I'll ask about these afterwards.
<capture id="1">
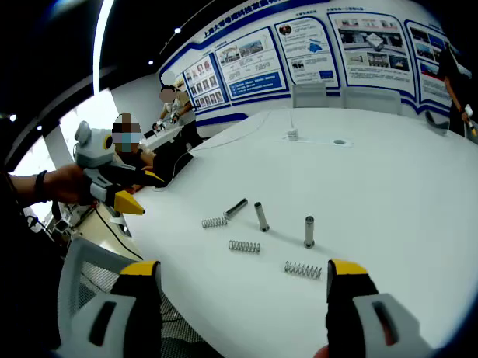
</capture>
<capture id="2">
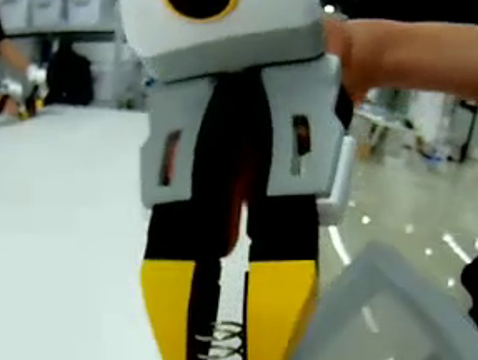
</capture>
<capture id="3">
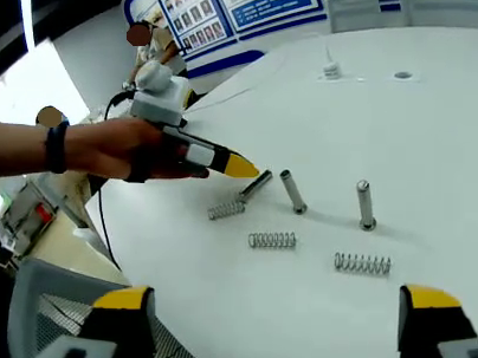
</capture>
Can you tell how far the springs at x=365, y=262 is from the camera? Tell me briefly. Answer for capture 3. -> 19 cm, roughly.
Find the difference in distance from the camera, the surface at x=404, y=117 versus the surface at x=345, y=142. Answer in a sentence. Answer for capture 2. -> The gap is 550 cm.
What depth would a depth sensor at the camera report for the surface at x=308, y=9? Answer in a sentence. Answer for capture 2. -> It's about 12 cm away.
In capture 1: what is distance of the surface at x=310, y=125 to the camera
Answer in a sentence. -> That's 65 cm.
